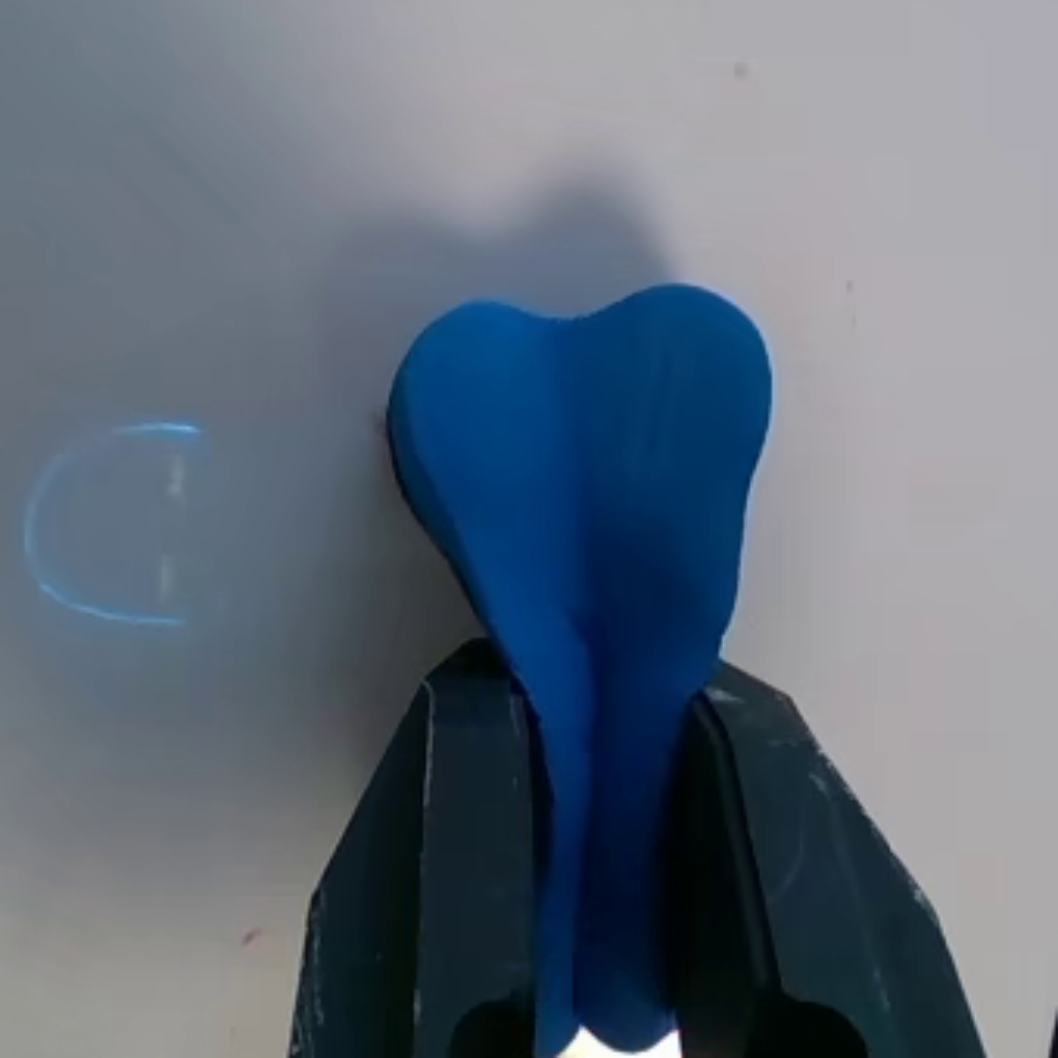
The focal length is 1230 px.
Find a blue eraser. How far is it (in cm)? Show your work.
Pixel: (577, 455)
Edge pixels: (572, 319), (636, 1051)
Size in the image = √((636 - 572)² + (1051 - 319)²) = 735 px
Physical size ≈ 7.0 cm
Depth = focal length × physical size / size in the image = 1230 × 7.0 / 735 = 11.7 cm
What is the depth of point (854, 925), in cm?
8.6
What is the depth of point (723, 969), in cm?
9.2
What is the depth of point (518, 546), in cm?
11.2
